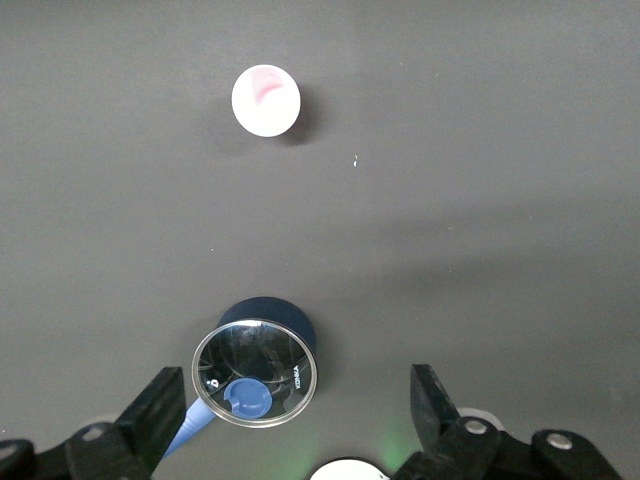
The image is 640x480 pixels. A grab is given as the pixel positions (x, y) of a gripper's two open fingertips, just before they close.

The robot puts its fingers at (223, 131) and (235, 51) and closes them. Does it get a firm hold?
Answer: No

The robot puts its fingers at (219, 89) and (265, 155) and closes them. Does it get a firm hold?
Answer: No

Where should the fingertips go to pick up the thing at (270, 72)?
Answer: [[257, 139], [282, 63]]

